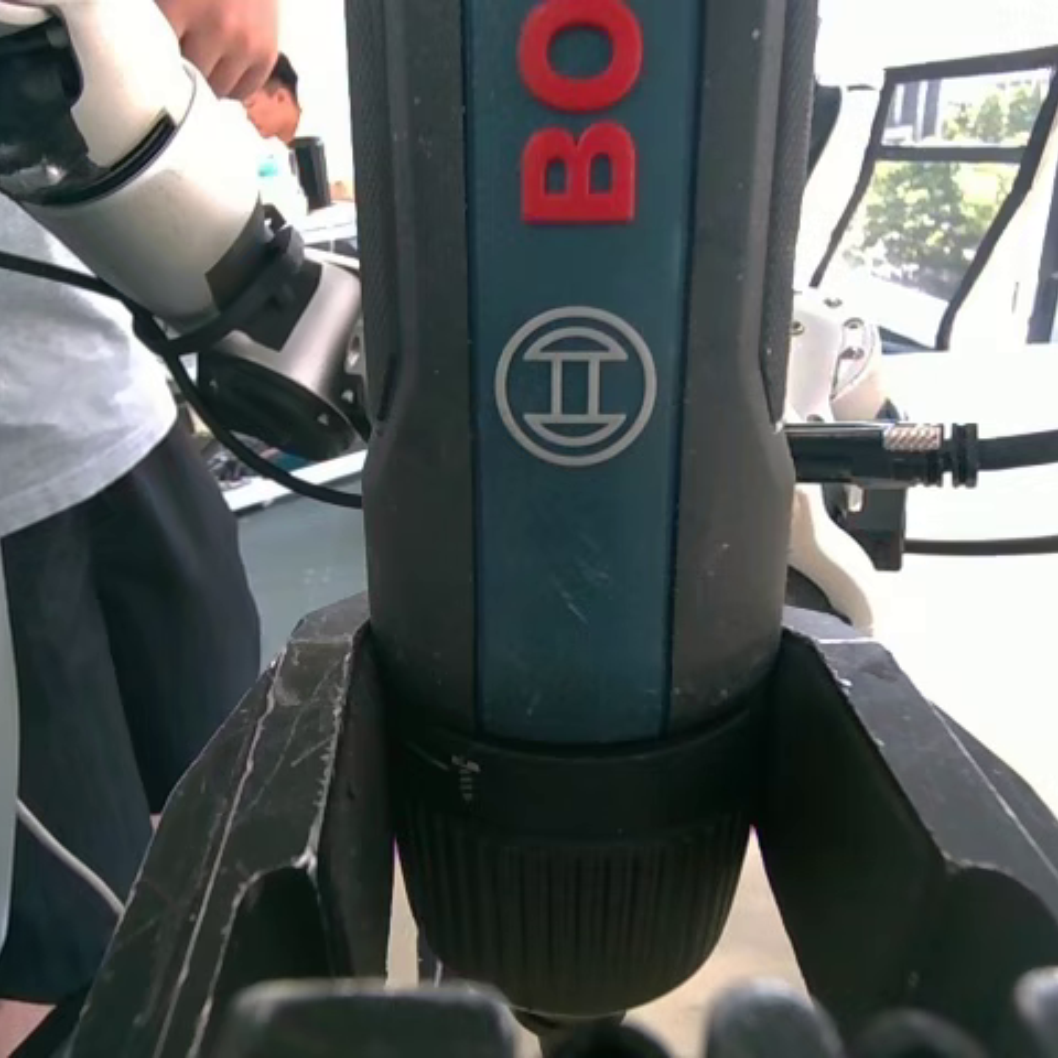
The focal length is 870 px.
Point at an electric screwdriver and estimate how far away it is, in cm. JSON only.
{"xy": [583, 166], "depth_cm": 6.0}
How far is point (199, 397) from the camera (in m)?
0.310
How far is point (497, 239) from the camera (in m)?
0.062
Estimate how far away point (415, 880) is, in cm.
8.9
